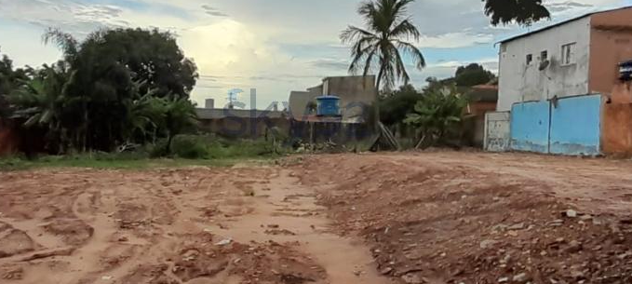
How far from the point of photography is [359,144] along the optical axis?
75.0 feet

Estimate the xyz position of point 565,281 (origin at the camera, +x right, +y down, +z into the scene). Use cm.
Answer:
(155, 87, 386)

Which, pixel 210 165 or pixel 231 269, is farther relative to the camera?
pixel 210 165

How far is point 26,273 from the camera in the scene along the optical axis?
15.5ft

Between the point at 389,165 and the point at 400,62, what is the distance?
1085 centimetres

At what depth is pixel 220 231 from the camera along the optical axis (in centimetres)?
655

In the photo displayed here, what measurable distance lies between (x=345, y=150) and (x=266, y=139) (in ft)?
9.98

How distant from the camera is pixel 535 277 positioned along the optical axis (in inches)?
157

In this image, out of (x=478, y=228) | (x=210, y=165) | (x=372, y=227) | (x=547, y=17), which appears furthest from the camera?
(x=210, y=165)

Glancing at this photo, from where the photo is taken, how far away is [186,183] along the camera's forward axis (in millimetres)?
11371

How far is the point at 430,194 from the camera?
24.5 feet

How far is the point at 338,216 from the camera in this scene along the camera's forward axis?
7835 mm

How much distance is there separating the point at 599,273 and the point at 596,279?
0.30 feet

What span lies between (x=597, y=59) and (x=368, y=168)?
14.3 metres

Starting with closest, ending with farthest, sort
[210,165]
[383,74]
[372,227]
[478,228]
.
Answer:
[478,228], [372,227], [210,165], [383,74]

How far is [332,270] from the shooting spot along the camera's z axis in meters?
5.09

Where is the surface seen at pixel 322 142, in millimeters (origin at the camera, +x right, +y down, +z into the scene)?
(229, -14, 23242)

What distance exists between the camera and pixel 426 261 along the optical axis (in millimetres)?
5009

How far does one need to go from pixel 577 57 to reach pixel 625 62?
2054 mm

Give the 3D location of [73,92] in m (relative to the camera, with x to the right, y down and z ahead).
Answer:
(-7.22, -1.47, 17.68)

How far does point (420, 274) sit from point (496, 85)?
32.6 metres

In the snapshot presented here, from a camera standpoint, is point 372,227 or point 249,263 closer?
point 249,263

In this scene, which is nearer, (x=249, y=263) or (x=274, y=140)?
(x=249, y=263)
